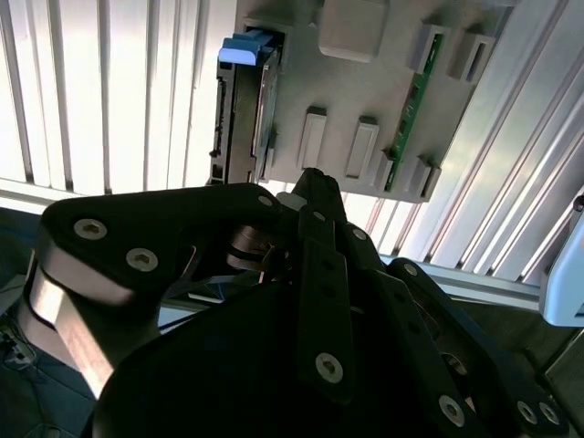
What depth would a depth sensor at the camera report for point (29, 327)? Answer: 8.6 centimetres
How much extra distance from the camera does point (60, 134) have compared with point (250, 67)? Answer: 17.9 centimetres
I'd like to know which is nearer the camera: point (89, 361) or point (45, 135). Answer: point (89, 361)
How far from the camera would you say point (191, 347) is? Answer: 6.7 centimetres
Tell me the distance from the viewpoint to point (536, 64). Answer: 30.5 centimetres
